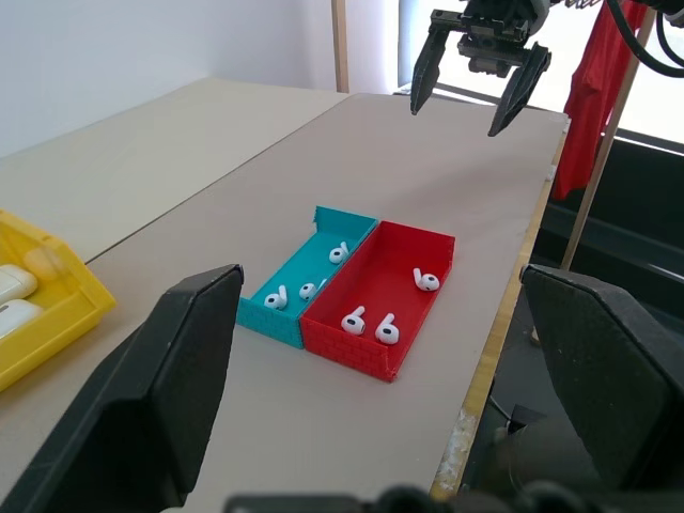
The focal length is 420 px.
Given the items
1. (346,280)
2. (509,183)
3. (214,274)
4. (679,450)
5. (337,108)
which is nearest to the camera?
(679,450)

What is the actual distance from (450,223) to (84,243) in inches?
15.41

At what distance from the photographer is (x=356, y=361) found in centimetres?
29.4

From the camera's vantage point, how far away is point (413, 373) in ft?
0.966

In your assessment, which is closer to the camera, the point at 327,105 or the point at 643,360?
the point at 643,360

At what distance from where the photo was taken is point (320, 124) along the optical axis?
0.688 meters

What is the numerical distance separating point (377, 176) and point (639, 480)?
48.6cm

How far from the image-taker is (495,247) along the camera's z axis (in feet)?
1.322

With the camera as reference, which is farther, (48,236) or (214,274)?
(48,236)

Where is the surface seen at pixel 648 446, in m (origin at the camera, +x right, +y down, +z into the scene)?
(0.047, 0.029, 0.063)

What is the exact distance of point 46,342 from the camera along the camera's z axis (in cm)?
29.5

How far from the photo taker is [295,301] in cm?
35.4

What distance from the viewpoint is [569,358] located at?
83mm

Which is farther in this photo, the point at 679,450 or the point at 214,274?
the point at 214,274

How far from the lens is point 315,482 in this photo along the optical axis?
0.238 metres

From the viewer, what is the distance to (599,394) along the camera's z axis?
0.074m

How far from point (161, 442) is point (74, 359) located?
315 mm

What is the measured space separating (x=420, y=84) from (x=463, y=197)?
0.536 feet

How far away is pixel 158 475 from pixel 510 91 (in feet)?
1.170

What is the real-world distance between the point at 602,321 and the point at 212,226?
434mm

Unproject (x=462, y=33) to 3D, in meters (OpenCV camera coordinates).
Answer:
(0.099, -0.188, 0.343)

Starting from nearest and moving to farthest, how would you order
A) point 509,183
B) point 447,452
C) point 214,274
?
1. point 214,274
2. point 447,452
3. point 509,183

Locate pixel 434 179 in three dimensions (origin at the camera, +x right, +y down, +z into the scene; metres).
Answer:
(0.113, -0.099, 0.517)
